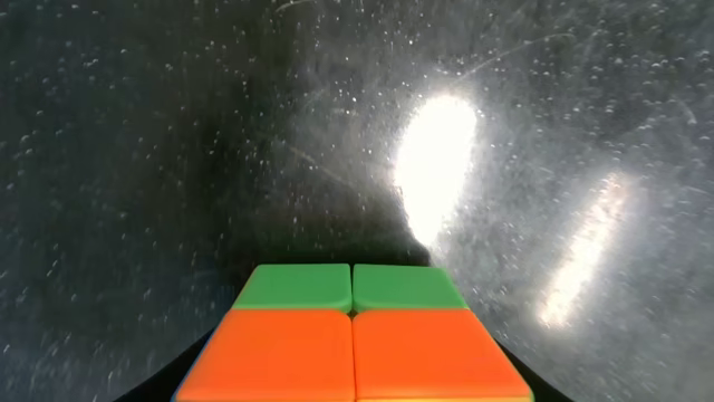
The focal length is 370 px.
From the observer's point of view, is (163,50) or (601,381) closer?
(163,50)

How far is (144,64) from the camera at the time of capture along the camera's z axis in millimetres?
88

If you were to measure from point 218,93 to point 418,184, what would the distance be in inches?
2.30

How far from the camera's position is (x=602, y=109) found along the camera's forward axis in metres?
0.105

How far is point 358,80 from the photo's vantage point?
95 mm

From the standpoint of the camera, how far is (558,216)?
4.36 inches

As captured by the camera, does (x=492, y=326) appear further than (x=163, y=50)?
Yes

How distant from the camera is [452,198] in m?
0.105

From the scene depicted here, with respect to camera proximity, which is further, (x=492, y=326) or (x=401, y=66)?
(x=492, y=326)

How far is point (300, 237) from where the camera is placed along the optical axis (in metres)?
0.103

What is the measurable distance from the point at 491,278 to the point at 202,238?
86mm

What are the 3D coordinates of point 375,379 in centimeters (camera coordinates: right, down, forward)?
(0.3, 2.8, 5.9)

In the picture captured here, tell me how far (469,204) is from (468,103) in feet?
0.094

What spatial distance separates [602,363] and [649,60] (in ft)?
0.321

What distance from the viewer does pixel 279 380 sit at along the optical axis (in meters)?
0.058

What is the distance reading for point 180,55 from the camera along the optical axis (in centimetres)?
8.9

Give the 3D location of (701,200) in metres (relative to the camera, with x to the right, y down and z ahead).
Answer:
(0.110, -0.001, 0.115)
